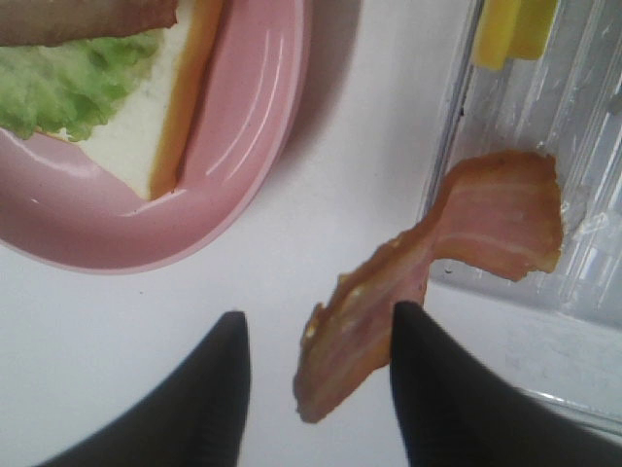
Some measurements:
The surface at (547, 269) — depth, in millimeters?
180 mm
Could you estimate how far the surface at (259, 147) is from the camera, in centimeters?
17.8 cm
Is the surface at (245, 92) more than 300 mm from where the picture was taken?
Nope
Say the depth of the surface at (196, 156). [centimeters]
20.8 cm
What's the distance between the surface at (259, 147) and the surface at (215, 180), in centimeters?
3.4 cm
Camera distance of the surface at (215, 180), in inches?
8.0 in
